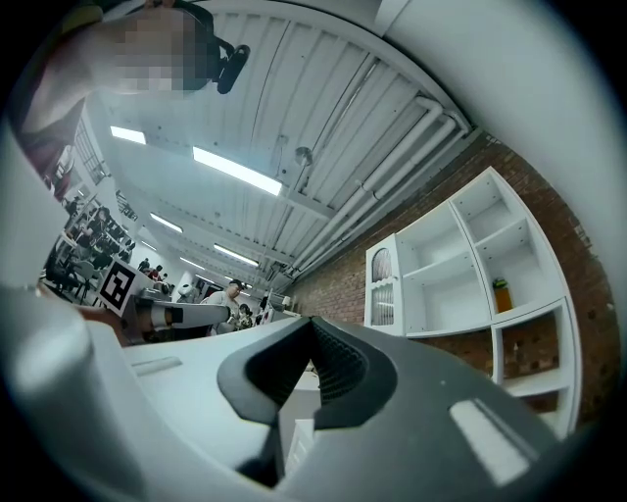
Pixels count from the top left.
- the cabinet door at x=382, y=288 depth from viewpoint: 89 cm
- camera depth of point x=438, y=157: 92 cm
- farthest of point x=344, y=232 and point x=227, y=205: point x=227, y=205
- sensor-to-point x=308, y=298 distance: 277 cm
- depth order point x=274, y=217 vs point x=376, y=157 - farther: point x=274, y=217
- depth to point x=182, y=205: 267 cm
